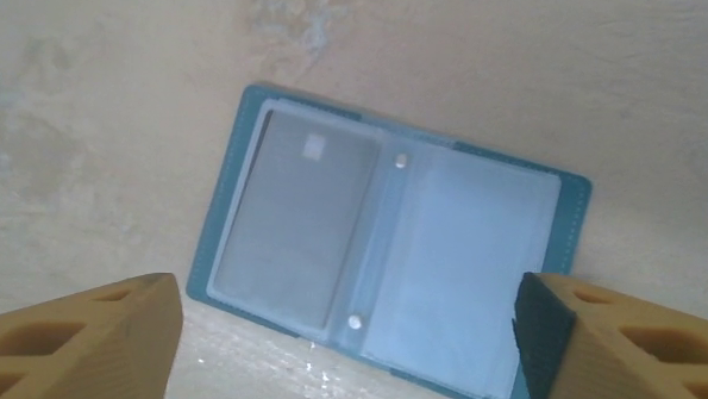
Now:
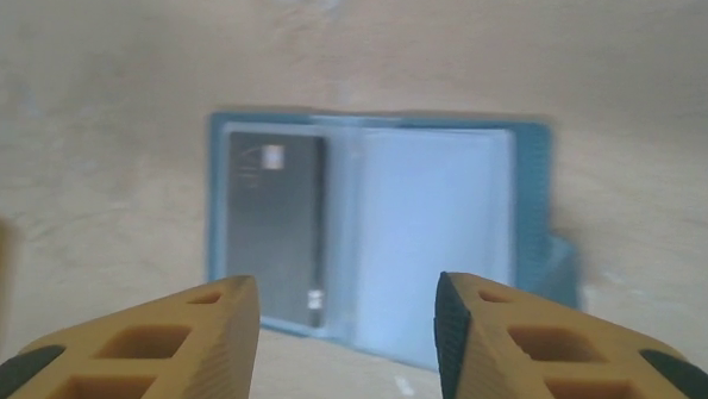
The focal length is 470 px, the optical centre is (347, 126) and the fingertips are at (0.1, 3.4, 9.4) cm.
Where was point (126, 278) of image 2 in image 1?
[28, 290]
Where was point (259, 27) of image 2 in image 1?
[239, 50]
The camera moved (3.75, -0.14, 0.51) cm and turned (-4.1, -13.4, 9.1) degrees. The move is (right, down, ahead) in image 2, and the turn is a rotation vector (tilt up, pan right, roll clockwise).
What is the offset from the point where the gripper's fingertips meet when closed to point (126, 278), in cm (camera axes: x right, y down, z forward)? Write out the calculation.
Match in image 1: (28, 290)
Lens distortion: small
Without the rotation = (28, 290) rotated by (4.1, 13.4, -9.1) degrees = (196, 271)
Disparity in x = 196 - 126 = 70 px
Pixels from centre = 196 - 347 = -151 px
Depth = (focal length * move right - pixels from centre * move ahead) / disparity = (470 * 3.75 - (-151) * 0.51) / 70 = (1762.5 - (-77.01)) / 70 = 1839.51 / 70 = 26.3 cm
Right of the camera = (x - centre x) * depth / focal length = (126 - 347) * 26.3 / 470 = -12.4 cm
Down from the camera = (y - centre y) * depth / focal length = (278 - 126) * 26.3 / 470 = 8.5 cm
From the fingertips = (right, down, depth) - fingertips = (-12.4, 8.5, 26.3) - (0.1, 3.4, 9.4) = (-12.5, 5.1, 16.9) cm
Is that point where the fingertips would close? no
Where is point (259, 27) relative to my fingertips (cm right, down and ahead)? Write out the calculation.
Match in image 1: (239, 50)
Lens distortion: small
Without the rotation = (239, 50) rotated by (4.1, 13.4, -9.1) degrees = (337, 27)
Disparity in x = 337 - 259 = 78 px
Pixels from centre = 337 - 347 = -10 px
Depth = (focal length * move right - pixels from centre * move ahead) / disparity = (470 * 3.75 - (-10) * 0.51) / 78 = (1762.5 - (-5.1)) / 78 = 1767.6 / 78 = 22.7 cm
Right of the camera = (x - centre x) * depth / focal length = (259 - 347) * 22.7 / 470 = -4.3 cm
Down from the camera = (y - centre y) * depth / focal length = (27 - 126) * 22.7 / 470 = -4.8 cm
From the fingertips = (right, down, depth) - fingertips = (-4.3, -4.8, 22.7) - (0.1, 3.4, 9.4) = (-4.4, -8.2, 13.3) cm
Is that point where the fingertips would close? no
